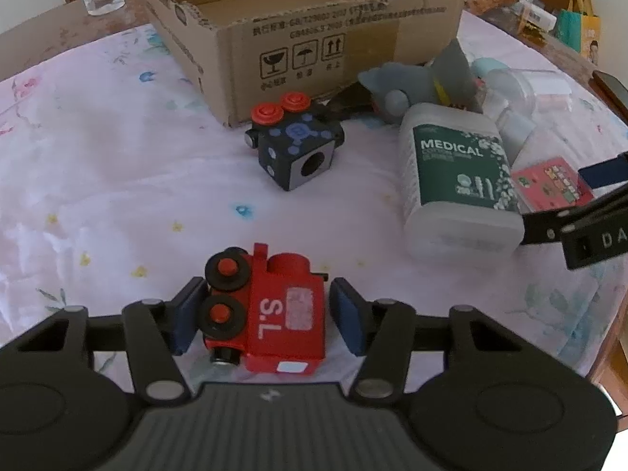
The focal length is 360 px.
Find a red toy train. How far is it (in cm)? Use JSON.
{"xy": [262, 314], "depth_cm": 12.4}
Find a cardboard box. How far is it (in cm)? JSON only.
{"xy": [256, 27], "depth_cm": 18.6}
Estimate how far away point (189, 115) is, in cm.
24.6
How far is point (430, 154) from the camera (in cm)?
16.3
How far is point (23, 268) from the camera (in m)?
0.16
